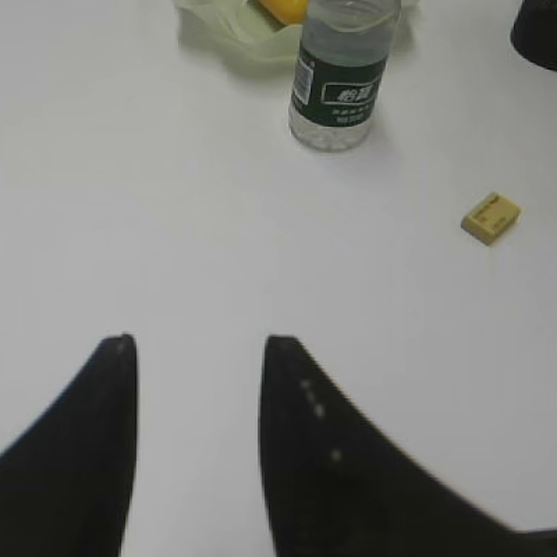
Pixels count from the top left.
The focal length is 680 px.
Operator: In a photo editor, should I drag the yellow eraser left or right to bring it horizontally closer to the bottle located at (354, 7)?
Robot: Left.
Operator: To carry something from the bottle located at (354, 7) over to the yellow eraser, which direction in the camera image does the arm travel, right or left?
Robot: Right.
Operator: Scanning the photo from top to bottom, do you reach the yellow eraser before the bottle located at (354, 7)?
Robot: No.
